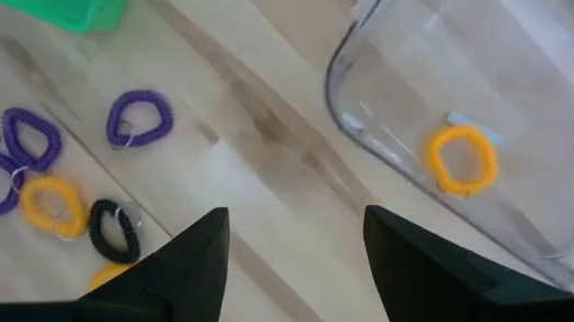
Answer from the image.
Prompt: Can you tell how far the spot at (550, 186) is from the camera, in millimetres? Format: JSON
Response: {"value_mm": 284}

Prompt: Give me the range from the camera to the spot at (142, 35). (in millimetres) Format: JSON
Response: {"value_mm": 273}

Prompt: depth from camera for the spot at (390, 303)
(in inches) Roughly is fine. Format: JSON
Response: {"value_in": 4}

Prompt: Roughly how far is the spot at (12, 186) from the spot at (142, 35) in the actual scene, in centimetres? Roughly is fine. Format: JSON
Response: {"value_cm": 16}

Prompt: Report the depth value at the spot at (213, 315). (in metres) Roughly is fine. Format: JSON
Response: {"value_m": 0.09}

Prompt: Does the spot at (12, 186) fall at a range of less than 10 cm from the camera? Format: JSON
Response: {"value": false}

